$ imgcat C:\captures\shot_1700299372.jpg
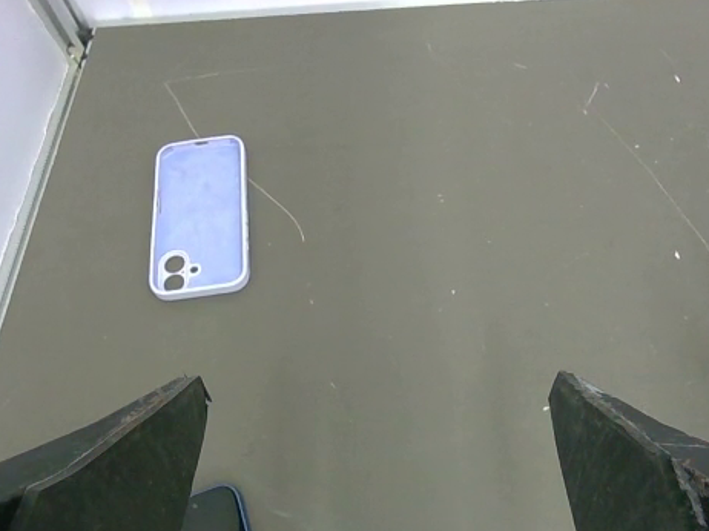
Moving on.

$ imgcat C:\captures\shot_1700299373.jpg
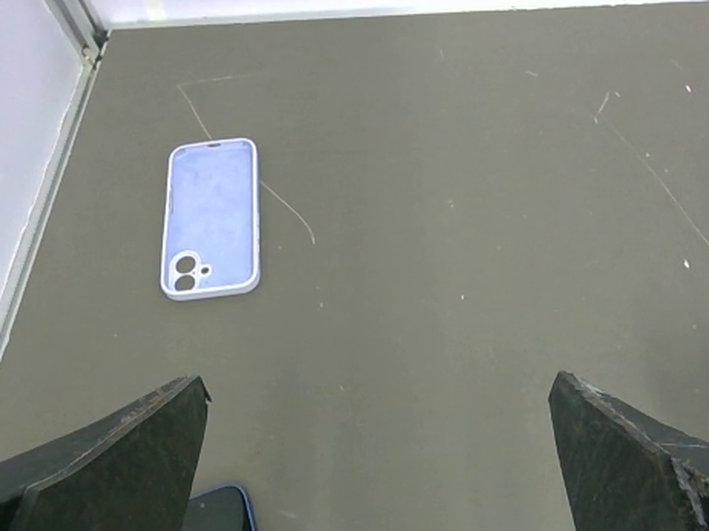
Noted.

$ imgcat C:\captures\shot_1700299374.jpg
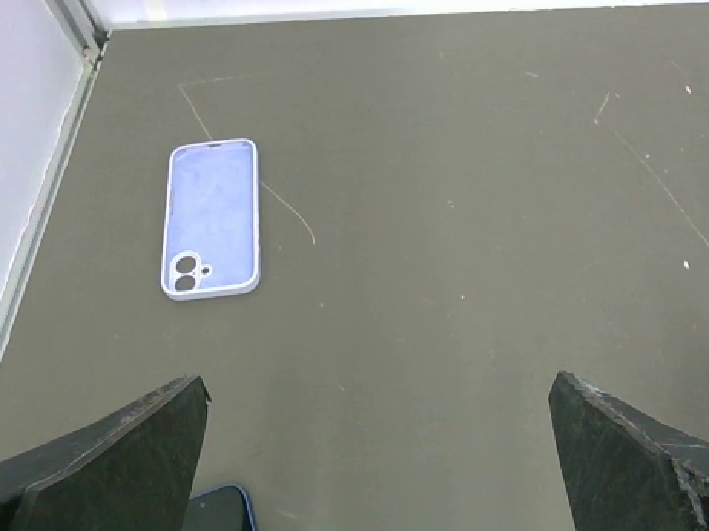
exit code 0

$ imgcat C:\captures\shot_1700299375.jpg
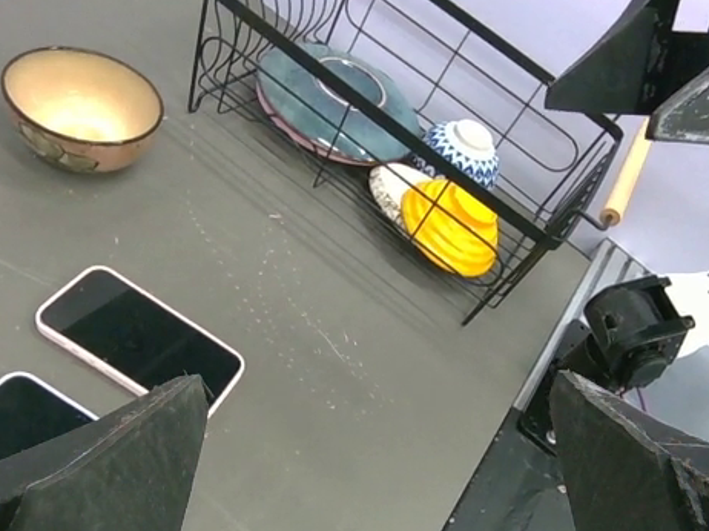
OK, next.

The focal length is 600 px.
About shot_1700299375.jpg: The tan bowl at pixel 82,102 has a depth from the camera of 56 centimeters.
